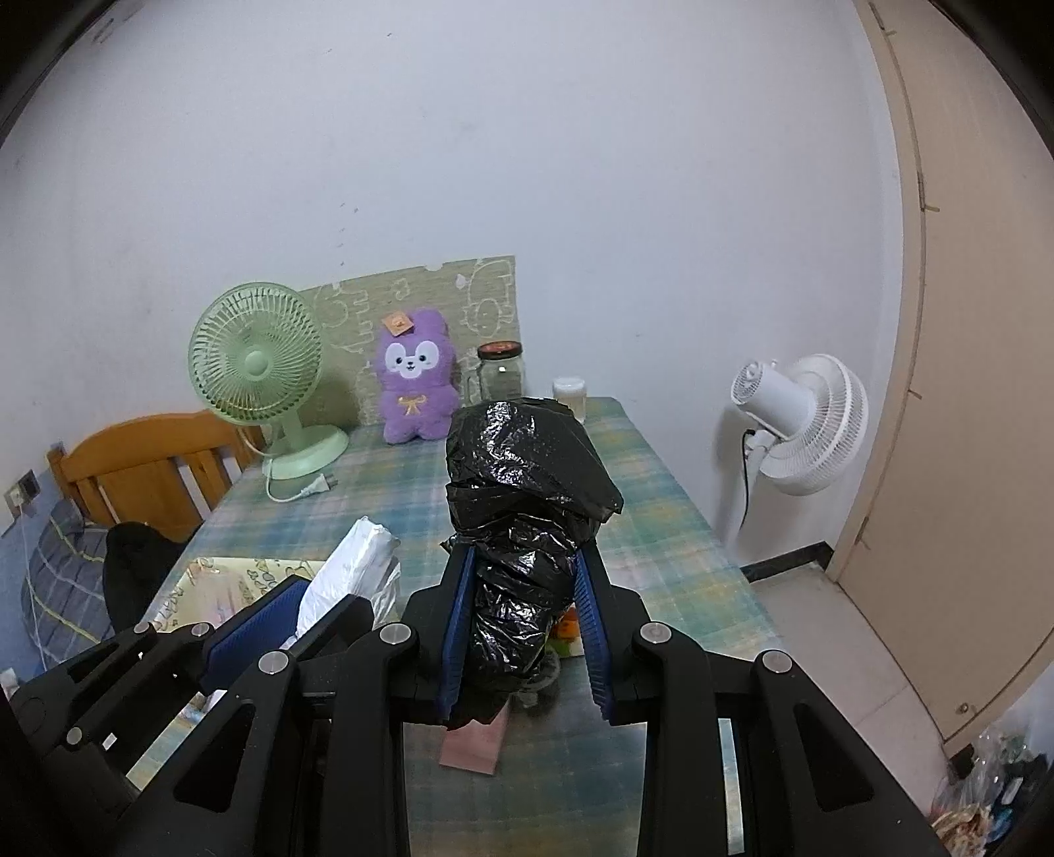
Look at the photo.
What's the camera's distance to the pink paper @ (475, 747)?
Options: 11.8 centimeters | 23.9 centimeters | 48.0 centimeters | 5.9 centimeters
23.9 centimeters
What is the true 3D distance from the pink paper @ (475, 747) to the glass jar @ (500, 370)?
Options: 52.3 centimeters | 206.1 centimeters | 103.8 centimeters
52.3 centimeters
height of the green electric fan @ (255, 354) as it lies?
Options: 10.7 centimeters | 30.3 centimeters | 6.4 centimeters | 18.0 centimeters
30.3 centimeters
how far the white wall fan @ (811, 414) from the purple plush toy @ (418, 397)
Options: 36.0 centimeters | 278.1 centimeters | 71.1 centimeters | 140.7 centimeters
71.1 centimeters
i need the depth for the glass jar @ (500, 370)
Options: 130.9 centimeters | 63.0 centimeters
63.0 centimeters
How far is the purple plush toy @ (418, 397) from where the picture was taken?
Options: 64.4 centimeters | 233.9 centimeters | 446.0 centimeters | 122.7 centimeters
64.4 centimeters
